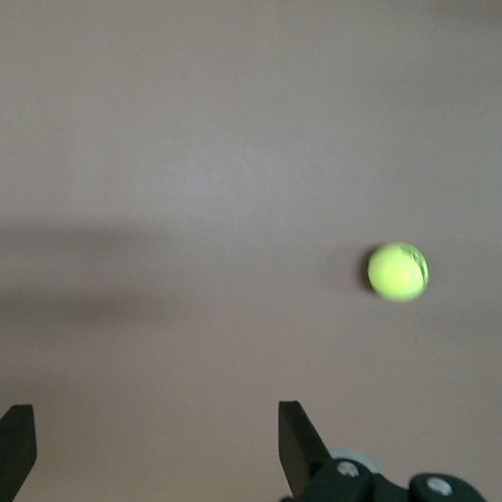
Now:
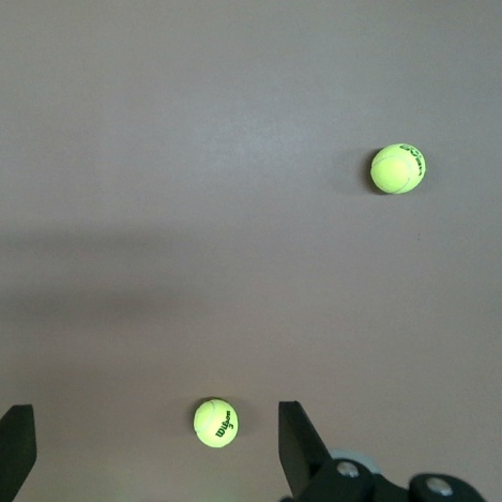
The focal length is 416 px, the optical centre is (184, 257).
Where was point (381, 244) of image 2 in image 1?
[376, 347]
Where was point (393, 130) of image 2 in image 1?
[391, 228]
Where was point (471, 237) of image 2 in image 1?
[470, 341]
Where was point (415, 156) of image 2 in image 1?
[418, 260]
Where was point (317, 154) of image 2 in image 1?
[309, 249]
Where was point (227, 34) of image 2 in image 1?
[215, 114]
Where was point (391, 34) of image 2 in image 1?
[391, 126]
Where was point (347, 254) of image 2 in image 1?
[339, 357]
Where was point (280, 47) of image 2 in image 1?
[273, 132]
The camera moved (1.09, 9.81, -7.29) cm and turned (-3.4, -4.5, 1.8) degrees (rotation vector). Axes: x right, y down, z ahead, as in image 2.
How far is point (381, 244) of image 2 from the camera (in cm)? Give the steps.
Match in image 1: (376, 347)
Lens distortion: small
Corrected for the turn = (376, 347) rotated by (3.4, 4.5, -1.8) degrees = (417, 318)
Shift in y = 318 - 244 = 74 px
Pixels from centre = 318 - 257 = 61 px
Depth = (focal length × move down - pixels from centre × move ahead) / shift = (416 × 9.81 - 61 × (-7.29)) / 74 = (4080.96 - (-444.69)) / 74 = 4525.65 / 74 = 61.2 cm
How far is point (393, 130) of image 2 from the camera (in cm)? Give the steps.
Match in image 1: (391, 228)
Lens distortion: small
Corrected for the turn = (391, 228) rotated by (3.4, 4.5, -1.8) degrees = (434, 194)
Shift in y = 194 - 130 = 64 px
Pixels from centre = 194 - 257 = -63 px
Depth = (focal length × move down - pixels from centre × move ahead) / shift = (416 × 9.81 - (-63) × (-7.29)) / 64 = (4080.96 - 459.27) / 64 = 3621.69 / 64 = 56.6 cm
